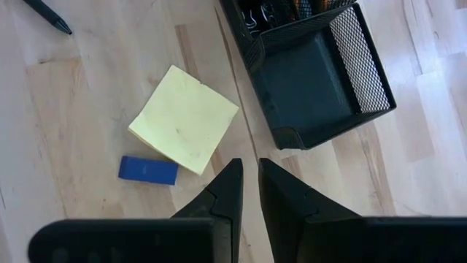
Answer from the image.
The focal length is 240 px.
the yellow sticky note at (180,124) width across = 0.076 meters
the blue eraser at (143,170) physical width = 0.019 meters
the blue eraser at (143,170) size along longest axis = 0.048 meters
